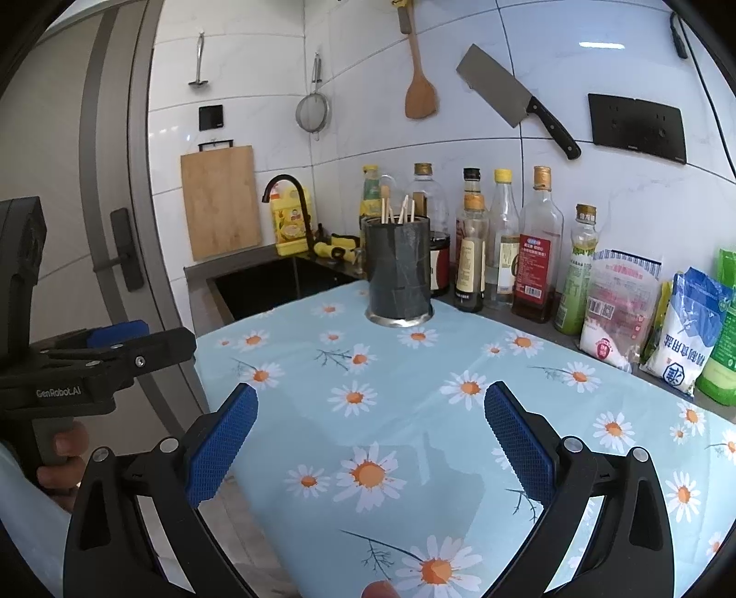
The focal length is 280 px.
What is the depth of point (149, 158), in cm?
61.1
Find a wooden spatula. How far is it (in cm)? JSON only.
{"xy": [420, 96], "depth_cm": 50.0}
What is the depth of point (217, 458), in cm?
7.2
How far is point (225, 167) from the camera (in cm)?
76.9
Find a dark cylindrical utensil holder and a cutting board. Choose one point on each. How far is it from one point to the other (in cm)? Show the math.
Dark cylindrical utensil holder: pixel (397, 250), depth ≈ 40.6 cm
Cutting board: pixel (218, 179), depth ≈ 77.1 cm
Difference across the image ≈ 62.7 cm
Depth difference = 77.1 - 40.6 = 36.5 cm
Total distance = sqrt(difference across the image^2 + depth difference^2) = sqrt(62.7^2 + 36.5^2) = 72.6 cm
